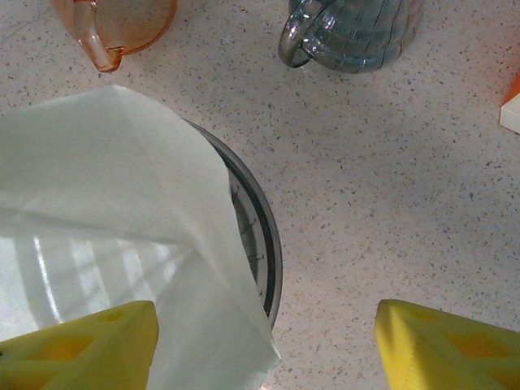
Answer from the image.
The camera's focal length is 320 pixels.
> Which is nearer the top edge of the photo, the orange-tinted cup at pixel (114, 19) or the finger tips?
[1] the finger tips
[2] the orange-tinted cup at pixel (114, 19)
2
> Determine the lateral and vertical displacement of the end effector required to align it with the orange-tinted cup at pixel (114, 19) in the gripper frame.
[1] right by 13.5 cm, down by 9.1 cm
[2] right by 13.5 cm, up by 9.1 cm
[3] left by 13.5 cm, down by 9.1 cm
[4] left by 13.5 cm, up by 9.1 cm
4
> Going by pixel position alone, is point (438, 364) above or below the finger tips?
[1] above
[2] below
2
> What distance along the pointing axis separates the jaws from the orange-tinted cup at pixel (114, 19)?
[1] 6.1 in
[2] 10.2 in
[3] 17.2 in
2
